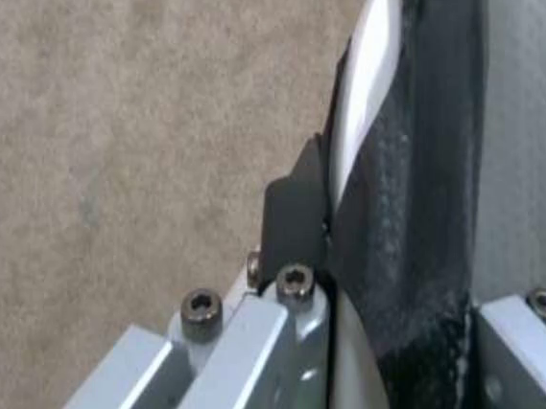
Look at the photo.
Distance, the point at <20, 193> to the point at <296, 215> (millimetres)?
Answer:
484
Camera distance of the point at <291, 214> (millimetres)?
Answer:
108
i need the depth for the point at <155, 184>
I need it in millimetres.
Answer:
576
State how much farther from the camera the point at <175, 187> is than the point at <20, 193>. I need it in millimetres.
Answer:
79
Estimate the distance that separates the point at <291, 214> and the point at <175, 187>. I need it in millimetres.
Answer:
494
How far back from the lens is the point at <295, 146> (millimetres)?
Answer:
695
Which is further into the scene, the point at <296, 215> or the point at <92, 170>?
Answer:
point at <92, 170>
